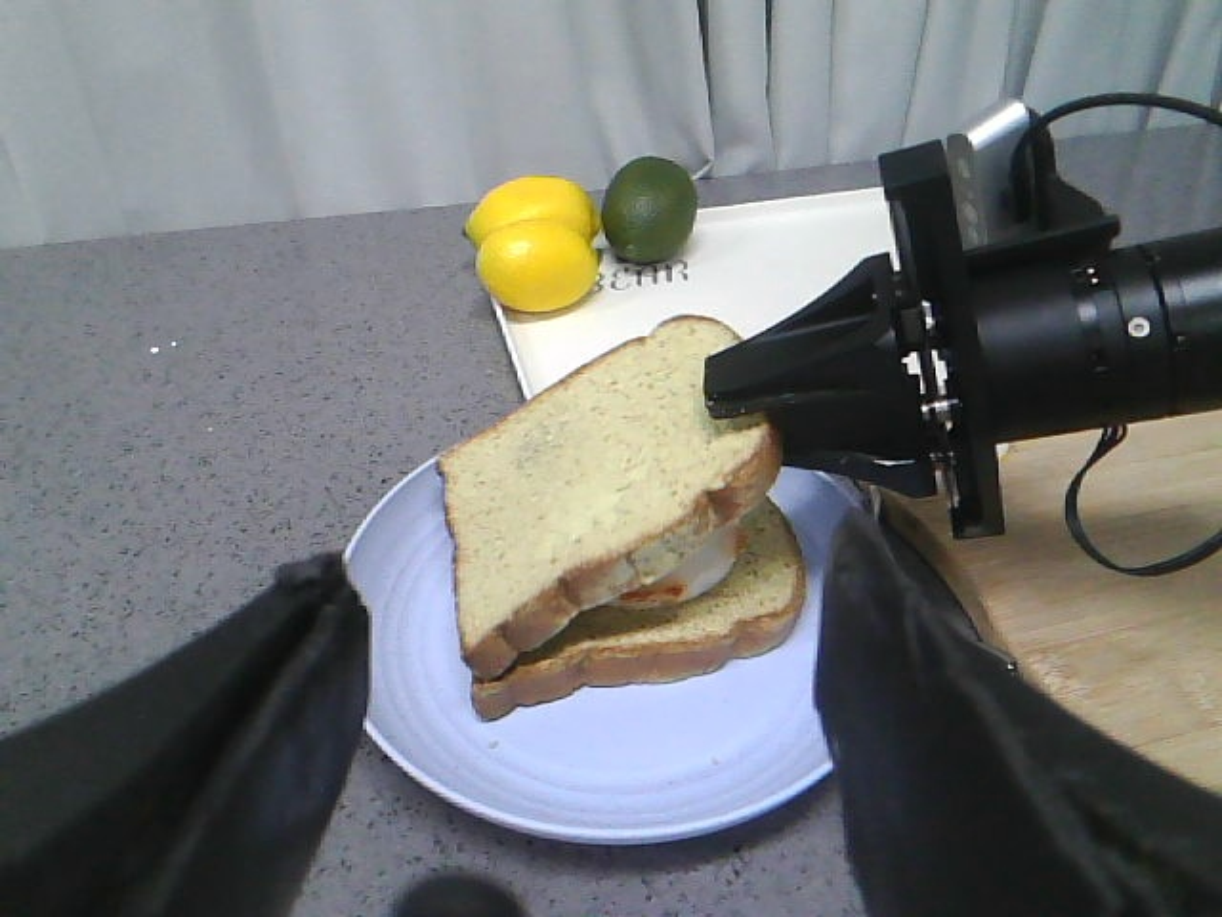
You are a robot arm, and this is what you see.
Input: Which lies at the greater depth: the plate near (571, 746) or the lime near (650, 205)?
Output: the lime
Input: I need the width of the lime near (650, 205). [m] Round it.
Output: 0.06m
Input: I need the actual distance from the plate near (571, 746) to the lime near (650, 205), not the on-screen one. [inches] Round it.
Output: 15in
